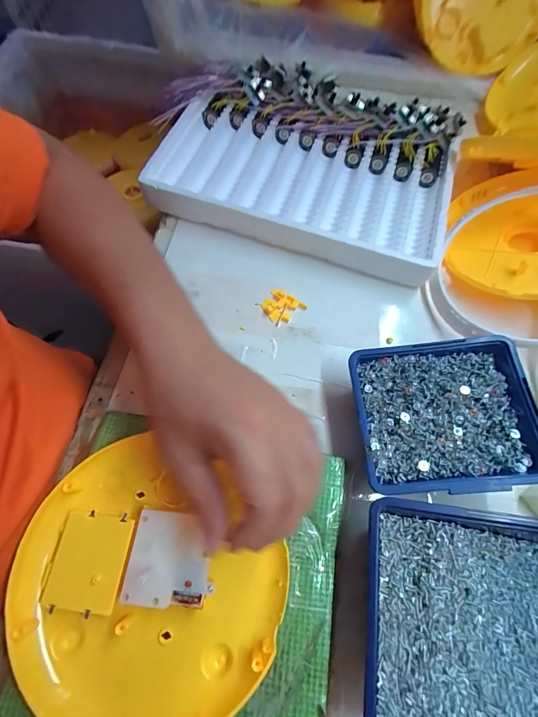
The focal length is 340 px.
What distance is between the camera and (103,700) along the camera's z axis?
0.695 ft

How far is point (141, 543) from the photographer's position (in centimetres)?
23.4

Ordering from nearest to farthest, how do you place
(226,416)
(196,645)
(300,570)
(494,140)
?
(226,416)
(196,645)
(300,570)
(494,140)

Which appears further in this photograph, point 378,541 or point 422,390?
point 422,390

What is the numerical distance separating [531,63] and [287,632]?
76.2 cm

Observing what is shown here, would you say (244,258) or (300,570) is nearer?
(300,570)

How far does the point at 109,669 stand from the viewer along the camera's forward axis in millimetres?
221

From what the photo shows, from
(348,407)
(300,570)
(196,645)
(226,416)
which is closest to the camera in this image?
(226,416)

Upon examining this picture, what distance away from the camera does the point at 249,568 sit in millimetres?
249

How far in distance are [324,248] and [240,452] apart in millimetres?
267

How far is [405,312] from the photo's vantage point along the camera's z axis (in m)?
0.38

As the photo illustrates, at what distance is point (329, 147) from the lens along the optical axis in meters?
0.45

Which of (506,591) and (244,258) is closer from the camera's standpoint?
(506,591)

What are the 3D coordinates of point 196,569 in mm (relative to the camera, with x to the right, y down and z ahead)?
(-50, 143, 230)

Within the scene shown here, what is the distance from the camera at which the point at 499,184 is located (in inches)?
16.49

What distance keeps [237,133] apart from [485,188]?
0.33m

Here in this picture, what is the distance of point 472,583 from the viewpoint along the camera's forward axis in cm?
23.8

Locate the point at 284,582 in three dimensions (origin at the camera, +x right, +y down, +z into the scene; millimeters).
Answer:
(11, 159, 241)

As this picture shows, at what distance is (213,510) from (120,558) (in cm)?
9.4

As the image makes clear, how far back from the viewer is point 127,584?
0.731 ft

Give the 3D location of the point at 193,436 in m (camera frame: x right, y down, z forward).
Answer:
(-0.043, 0.044, 0.192)

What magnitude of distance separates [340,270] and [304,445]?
0.805ft

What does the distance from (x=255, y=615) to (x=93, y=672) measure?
0.11m
